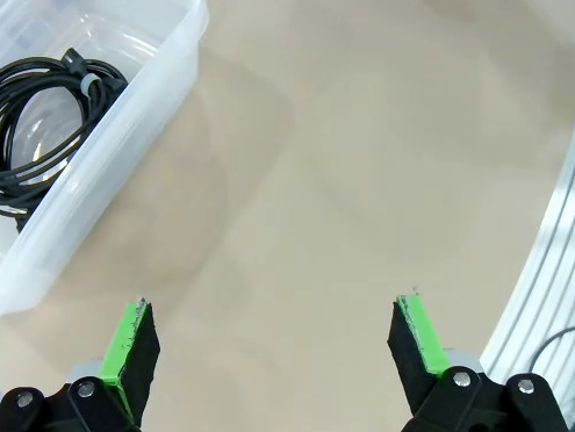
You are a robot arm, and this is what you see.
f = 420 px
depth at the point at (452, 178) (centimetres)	39.6
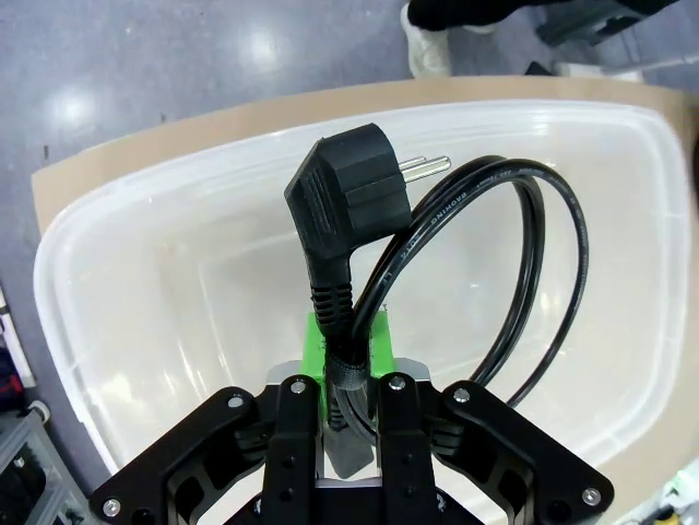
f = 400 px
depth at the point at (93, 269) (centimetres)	15.7
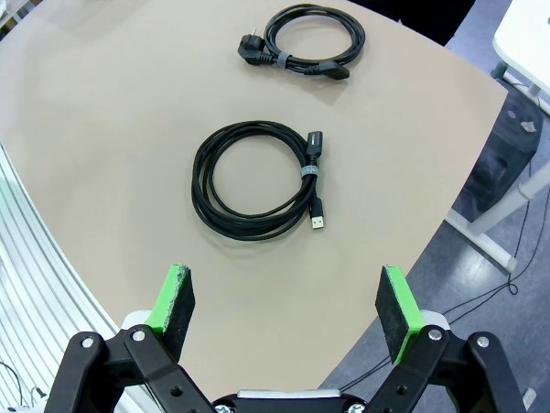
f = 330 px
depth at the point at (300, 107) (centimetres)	41.9
